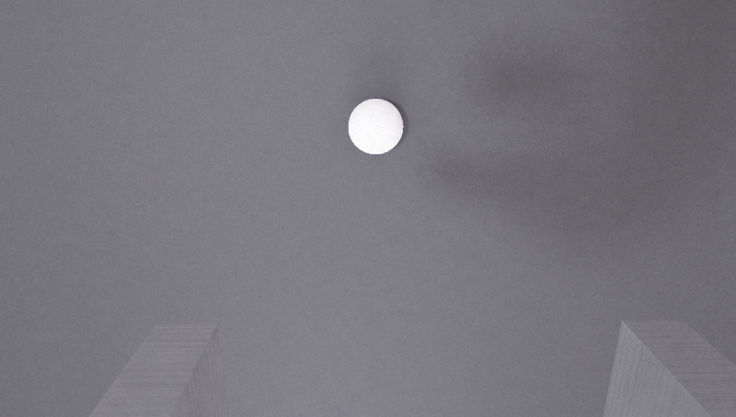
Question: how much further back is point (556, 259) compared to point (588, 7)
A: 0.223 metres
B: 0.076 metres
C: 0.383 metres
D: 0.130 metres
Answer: B

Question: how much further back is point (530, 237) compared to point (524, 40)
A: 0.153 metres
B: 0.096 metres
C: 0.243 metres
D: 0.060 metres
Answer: D

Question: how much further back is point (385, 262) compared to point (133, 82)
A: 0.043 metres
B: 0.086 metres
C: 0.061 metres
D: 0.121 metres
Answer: C

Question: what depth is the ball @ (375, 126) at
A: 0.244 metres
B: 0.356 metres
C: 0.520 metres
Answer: B

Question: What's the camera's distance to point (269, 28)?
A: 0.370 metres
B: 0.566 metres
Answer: A

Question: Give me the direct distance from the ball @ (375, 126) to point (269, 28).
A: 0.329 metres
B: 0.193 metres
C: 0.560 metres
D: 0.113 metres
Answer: D

